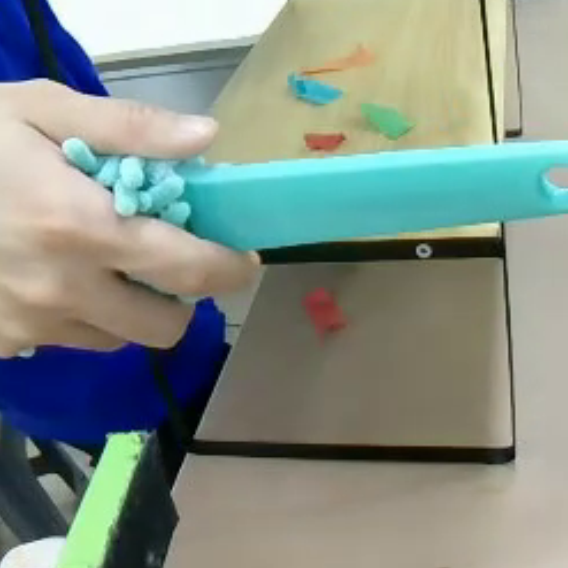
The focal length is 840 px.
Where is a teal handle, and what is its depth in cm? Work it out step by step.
Pixel: (306, 201)
Opposite edges: (392, 153), (397, 233)
Apparent size = √((397 - 392)² + (233 - 153)²) = 80 px
Actual size ≈ 2.5 cm
Distance = focal length · actual size / apparent size = 840 · 2.5 / 80 = 26.2 cm
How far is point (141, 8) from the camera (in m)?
1.385
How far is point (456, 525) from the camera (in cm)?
43.1
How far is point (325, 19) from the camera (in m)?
0.674
